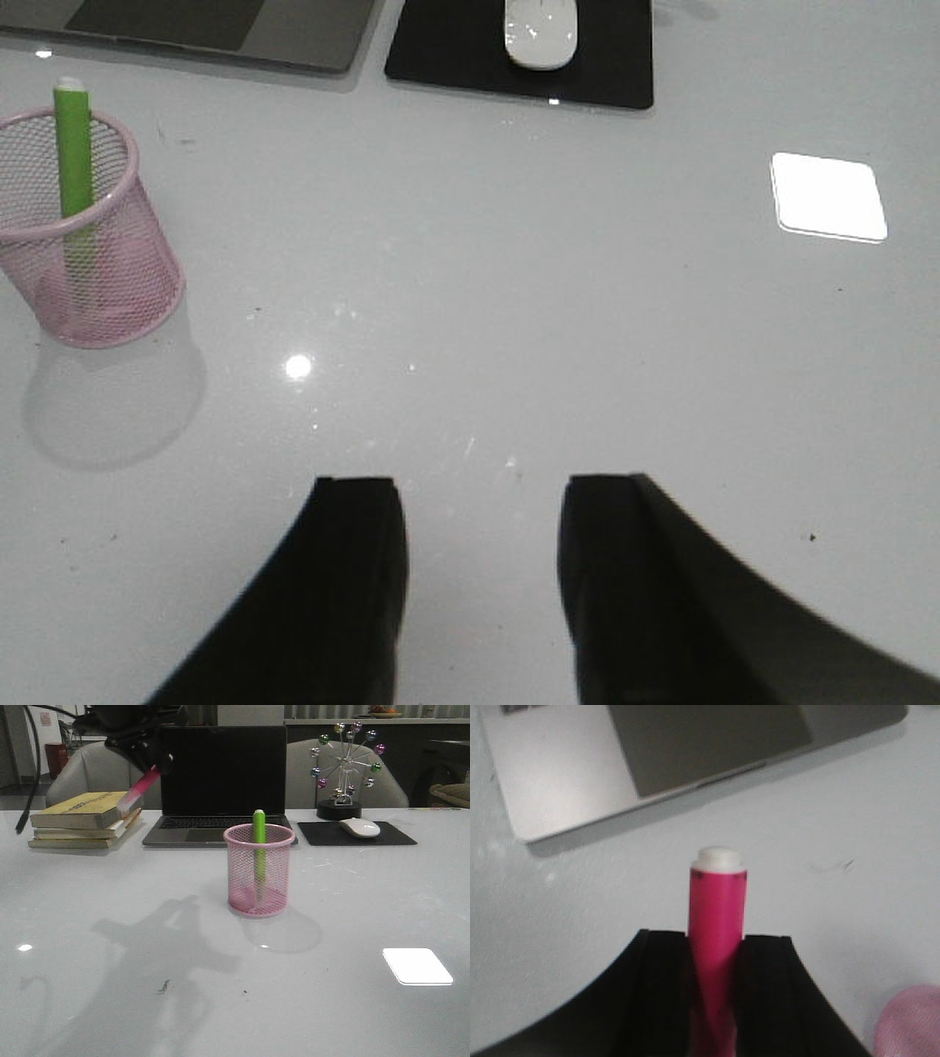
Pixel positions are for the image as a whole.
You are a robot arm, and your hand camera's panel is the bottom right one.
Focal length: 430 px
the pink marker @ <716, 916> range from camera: 10.5 centimetres.
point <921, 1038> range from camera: 24.5 centimetres.
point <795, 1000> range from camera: 8.9 centimetres.
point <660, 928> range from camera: 29.2 centimetres.
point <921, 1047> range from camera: 24.3 centimetres.
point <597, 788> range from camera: 30.0 centimetres.
